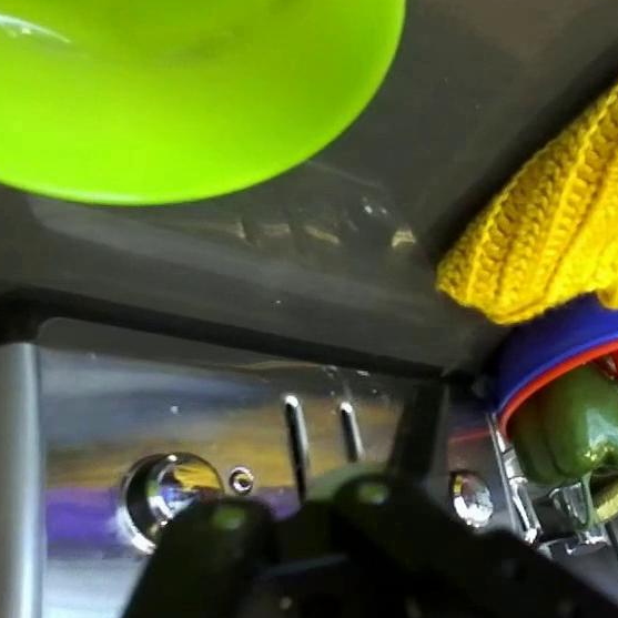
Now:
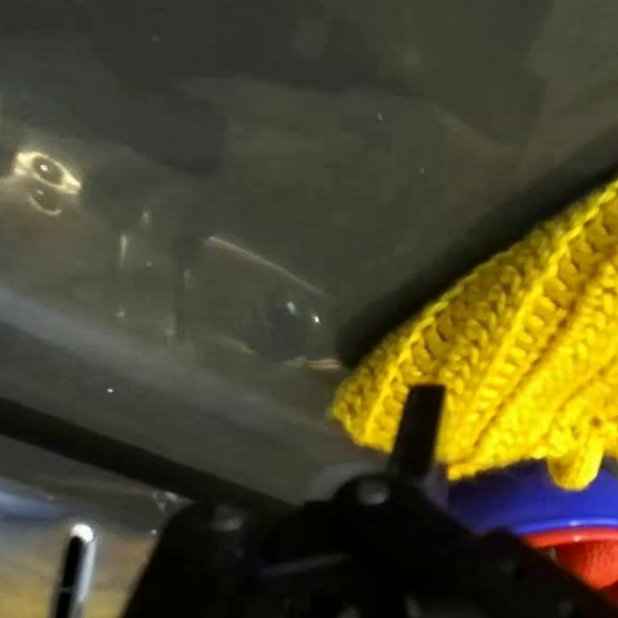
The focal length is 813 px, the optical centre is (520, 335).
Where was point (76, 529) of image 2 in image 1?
[287, 399]
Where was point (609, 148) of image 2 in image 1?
[608, 59]
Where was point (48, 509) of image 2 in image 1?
[267, 389]
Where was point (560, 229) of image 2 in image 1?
[582, 128]
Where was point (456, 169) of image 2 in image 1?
[499, 100]
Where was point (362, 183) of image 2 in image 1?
[435, 124]
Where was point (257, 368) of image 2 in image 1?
[377, 266]
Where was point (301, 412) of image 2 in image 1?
[410, 291]
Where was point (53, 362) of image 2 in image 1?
[241, 289]
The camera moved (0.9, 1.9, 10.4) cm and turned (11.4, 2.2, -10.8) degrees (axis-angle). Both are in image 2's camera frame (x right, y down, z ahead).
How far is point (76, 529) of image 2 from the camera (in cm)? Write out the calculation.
Match in image 1: (287, 399)
Lens distortion: small
Corrected for the turn = (287, 399) rotated by (-11.4, -2.2, 10.8) degrees = (221, 517)
Disparity in x = 221 − 76 = 145 px
Pixels from centre = 221 − 520 = -299 px
Depth = (focal length × move right − pixels from centre × move ahead) ÷ disparity = (813 × 0.9 − (-299) × 10.4) ÷ 145 = (731.7 − (-3109.6)) ÷ 145 = 3841.3 ÷ 145 = 26.5 cm
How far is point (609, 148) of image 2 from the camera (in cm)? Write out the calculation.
Match in image 1: (608, 59)
Lens distortion: small
Corrected for the turn = (608, 59) rotated by (-11.4, -2.2, 10.8) degrees = (606, 247)
Disparity in y = 247 − 148 = 99 px
Pixels from centre = 247 − 335 = -88 px
Depth = (focal length × move down − pixels from centre × move ahead) ÷ disparity = (813 × 1.9 − (-88) × 10.4) ÷ 99 = (1544.7 − (-915.2)) ÷ 99 = 2459.9 ÷ 99 = 24.8 cm
